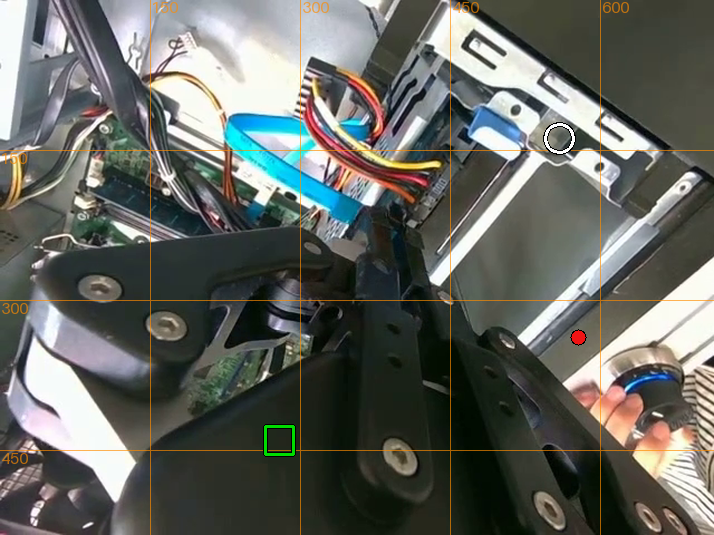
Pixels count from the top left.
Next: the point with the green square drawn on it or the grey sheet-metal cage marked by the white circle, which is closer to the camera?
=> The point with the green square drawn on it.
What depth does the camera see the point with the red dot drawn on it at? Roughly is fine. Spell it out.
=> Sixteen centimetres.
